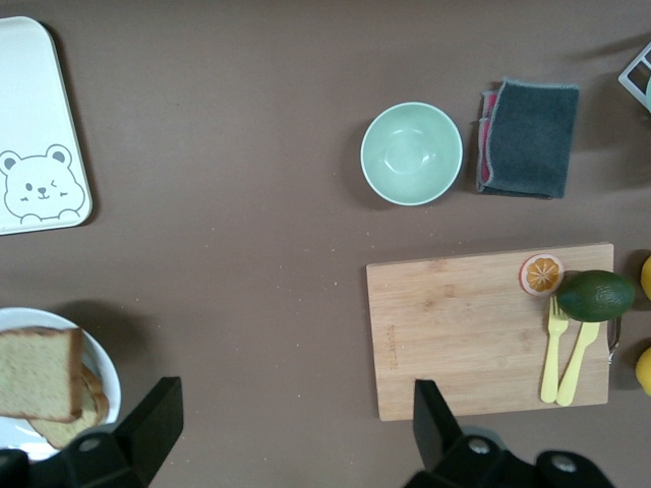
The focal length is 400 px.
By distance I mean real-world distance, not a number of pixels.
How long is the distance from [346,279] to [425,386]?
16.22 inches

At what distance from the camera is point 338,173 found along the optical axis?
1.715 ft

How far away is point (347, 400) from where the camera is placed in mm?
587

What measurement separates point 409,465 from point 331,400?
0.537 feet

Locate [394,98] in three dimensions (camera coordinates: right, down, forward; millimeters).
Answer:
(85, -189, 501)

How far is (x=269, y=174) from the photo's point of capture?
52.7 centimetres

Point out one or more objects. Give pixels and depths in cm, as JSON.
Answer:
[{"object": "plate", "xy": [105, 373], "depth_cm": 53.8}]

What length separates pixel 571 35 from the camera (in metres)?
0.478

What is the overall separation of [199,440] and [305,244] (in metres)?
0.358

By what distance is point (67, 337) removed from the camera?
480 mm

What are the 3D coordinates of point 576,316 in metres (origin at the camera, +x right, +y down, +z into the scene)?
(0.311, 0.089, 0.489)

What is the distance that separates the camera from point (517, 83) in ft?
1.580

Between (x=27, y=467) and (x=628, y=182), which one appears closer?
(x=27, y=467)

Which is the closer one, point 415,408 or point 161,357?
point 415,408

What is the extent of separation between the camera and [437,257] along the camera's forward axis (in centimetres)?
53.5

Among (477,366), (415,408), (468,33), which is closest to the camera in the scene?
(415,408)

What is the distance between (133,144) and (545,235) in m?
0.567

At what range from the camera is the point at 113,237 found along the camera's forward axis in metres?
0.552
